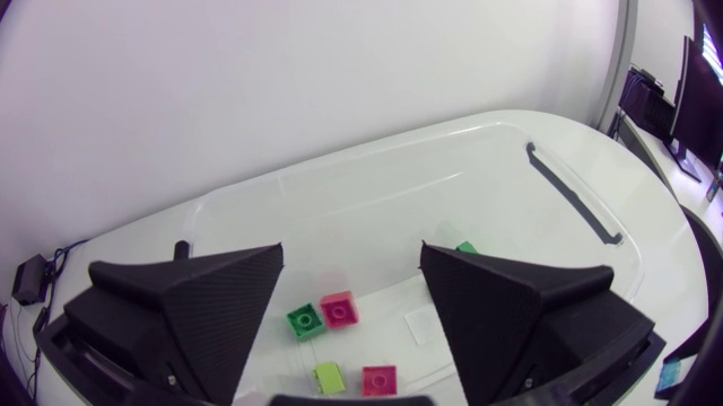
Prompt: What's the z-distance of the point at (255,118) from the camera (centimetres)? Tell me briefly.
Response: The point at (255,118) lies at roughly 38.8 cm from the camera.

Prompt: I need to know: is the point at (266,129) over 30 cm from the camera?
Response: Yep.

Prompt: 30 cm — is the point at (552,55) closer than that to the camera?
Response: Nope.

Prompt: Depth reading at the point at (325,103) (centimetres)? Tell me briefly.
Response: In camera coordinates, the point at (325,103) has a depth of 42.2 cm.

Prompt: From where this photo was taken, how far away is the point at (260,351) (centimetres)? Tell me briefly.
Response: The point at (260,351) is at a depth of 22.7 cm.

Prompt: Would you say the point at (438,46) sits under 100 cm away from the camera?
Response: Yep.

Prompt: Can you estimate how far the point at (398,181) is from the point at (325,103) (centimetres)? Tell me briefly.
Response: Straight-line distance, the point at (325,103) to the point at (398,181): 27.6 cm.

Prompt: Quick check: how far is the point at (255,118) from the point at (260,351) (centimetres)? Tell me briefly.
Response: As the crow flies, the point at (255,118) to the point at (260,351) is 33.8 cm.

